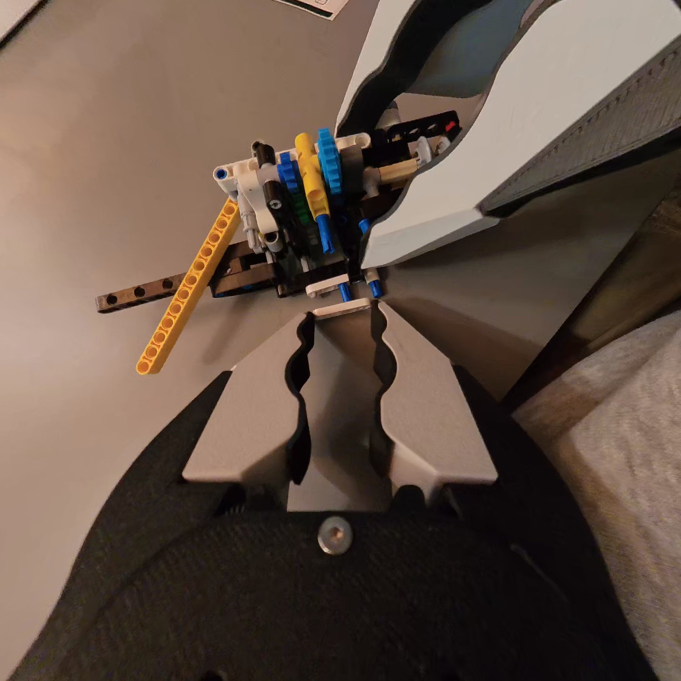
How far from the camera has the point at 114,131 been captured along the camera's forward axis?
21.7cm

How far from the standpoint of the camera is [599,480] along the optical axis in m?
0.068

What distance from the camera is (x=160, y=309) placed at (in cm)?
17.6

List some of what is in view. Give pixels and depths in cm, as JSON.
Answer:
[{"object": "grey beam", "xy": [136, 293], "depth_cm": 15.4}, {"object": "lego assembly", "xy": [294, 206], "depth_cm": 12.1}, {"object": "long yellow beam", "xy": [188, 291], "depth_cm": 14.2}, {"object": "grey-beige table", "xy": [110, 147], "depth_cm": 21.4}]

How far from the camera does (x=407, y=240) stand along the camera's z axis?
104 mm

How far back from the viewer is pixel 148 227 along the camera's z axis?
0.191 meters

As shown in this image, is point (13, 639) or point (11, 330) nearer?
point (13, 639)

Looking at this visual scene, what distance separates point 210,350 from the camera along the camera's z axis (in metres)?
0.164

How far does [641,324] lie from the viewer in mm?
131

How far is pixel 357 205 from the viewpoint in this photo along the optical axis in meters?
0.125

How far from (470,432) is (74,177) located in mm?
309

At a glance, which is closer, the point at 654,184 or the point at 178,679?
the point at 178,679

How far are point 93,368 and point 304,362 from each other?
0.154m

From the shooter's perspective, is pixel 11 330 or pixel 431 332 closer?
pixel 431 332

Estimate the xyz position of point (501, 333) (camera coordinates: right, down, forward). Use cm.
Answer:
(7.8, -0.3, 13.9)

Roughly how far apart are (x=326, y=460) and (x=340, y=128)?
0.150m

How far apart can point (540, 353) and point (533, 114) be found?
106 millimetres

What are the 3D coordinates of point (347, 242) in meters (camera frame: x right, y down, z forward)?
(0.003, -0.047, 0.138)
